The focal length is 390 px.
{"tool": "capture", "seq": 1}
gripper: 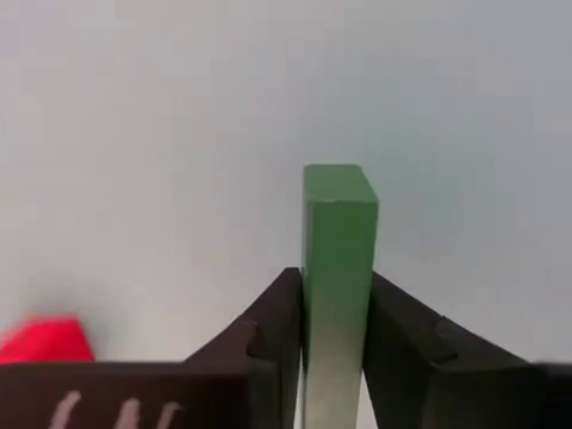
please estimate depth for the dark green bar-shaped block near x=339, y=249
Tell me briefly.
Estimated at 7.9 cm.
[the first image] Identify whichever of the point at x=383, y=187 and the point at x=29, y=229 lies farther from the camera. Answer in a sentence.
The point at x=29, y=229 is further.
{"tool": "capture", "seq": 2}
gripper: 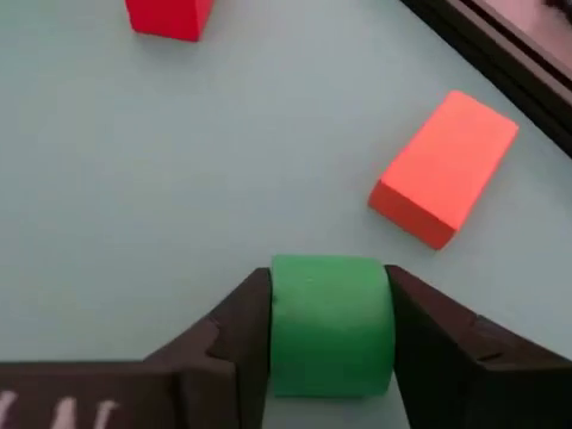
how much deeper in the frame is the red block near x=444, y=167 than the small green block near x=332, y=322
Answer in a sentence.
My estimate is 3.8 cm.
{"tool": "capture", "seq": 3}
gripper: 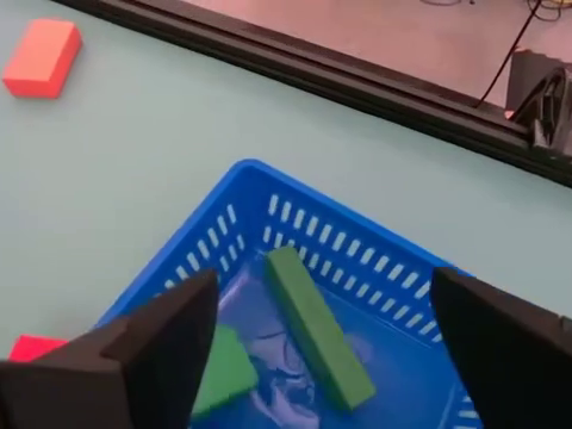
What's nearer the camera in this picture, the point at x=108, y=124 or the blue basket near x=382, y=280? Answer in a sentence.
The closer one is the blue basket near x=382, y=280.
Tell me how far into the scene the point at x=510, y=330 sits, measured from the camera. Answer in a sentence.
I'd say 7.4 cm.
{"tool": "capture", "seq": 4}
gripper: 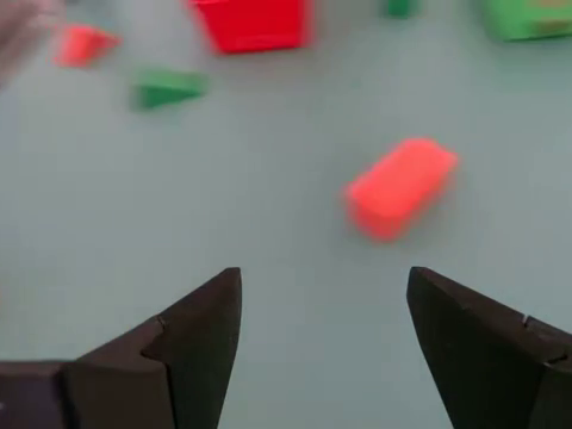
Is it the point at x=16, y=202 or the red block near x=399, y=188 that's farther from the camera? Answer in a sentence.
The farther one is the point at x=16, y=202.
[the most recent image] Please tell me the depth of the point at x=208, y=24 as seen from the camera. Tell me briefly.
Maybe 33.6 cm.
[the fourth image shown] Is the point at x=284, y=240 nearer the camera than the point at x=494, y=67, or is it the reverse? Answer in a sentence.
That's the point at x=284, y=240.
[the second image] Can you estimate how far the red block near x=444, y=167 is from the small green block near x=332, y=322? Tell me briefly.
Estimated: 7.1 cm.
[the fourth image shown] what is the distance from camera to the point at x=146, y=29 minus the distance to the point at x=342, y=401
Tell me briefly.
About 22.8 cm further away.
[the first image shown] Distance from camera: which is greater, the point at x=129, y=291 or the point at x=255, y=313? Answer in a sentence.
The point at x=129, y=291 is more distant.
